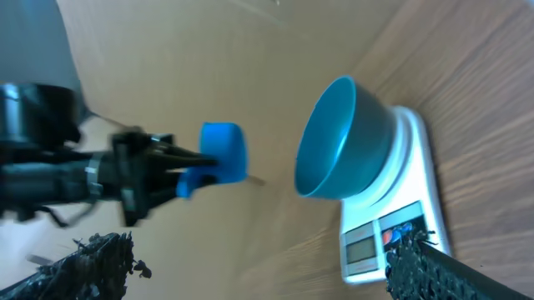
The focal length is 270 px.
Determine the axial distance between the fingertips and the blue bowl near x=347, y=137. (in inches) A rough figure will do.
8 in
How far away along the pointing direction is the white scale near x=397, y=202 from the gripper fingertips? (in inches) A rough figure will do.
6 in
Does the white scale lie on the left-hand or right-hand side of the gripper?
right
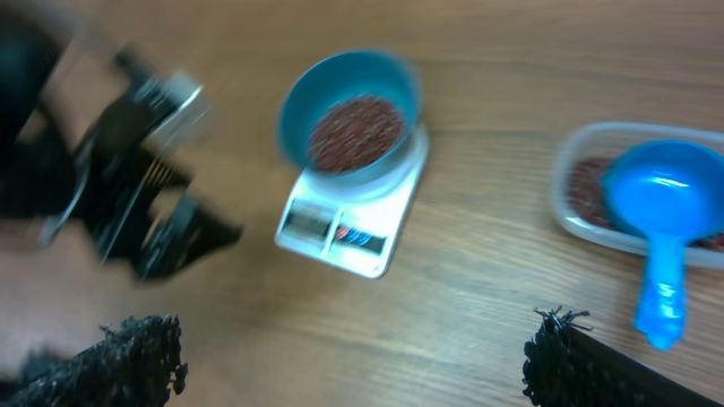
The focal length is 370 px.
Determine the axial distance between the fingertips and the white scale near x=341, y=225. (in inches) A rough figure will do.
13 in
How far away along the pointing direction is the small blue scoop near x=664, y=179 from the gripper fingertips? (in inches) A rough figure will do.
9 in
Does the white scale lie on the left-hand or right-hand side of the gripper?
left
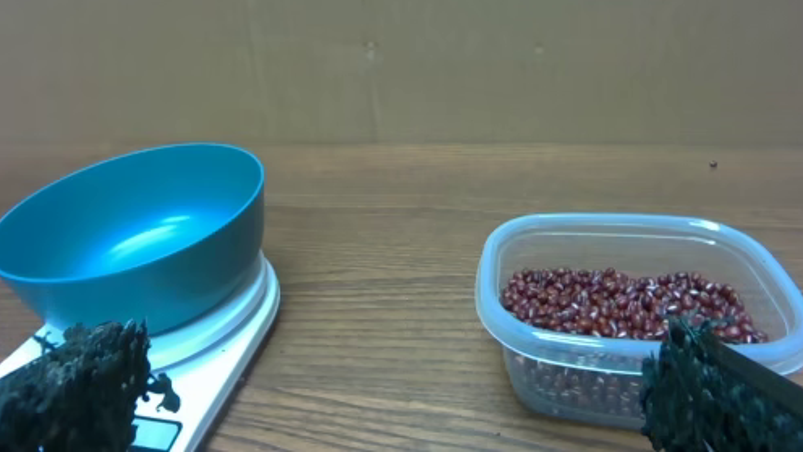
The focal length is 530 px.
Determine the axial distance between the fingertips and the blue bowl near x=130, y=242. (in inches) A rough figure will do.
10 in
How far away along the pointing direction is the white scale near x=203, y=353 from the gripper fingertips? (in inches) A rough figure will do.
7 in
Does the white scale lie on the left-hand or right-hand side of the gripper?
left
